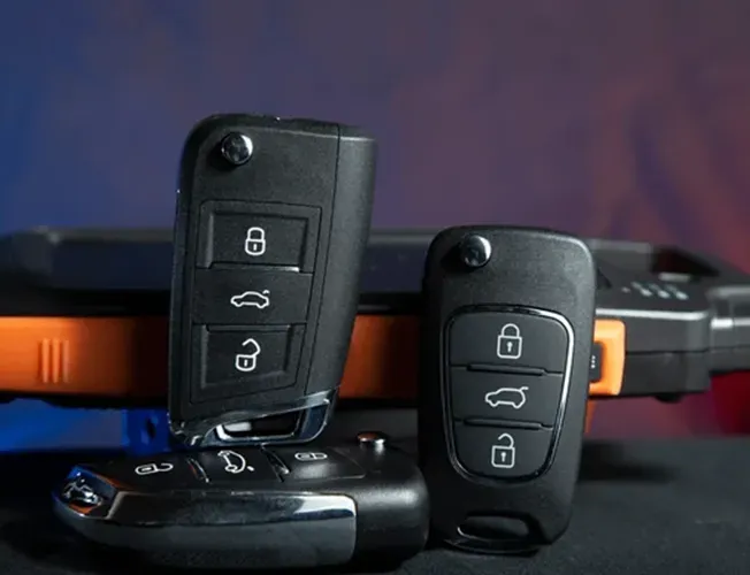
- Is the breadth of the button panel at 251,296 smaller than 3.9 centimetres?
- Yes.
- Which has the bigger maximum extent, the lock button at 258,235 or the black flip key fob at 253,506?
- The black flip key fob.
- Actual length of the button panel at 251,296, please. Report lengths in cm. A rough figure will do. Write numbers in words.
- Five centimetres.
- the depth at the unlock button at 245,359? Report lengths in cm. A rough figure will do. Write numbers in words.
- Forty-one centimetres.
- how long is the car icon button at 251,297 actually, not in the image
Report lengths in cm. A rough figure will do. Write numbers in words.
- Three centimetres.
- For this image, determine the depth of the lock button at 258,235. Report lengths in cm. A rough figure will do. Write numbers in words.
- Forty-one centimetres.
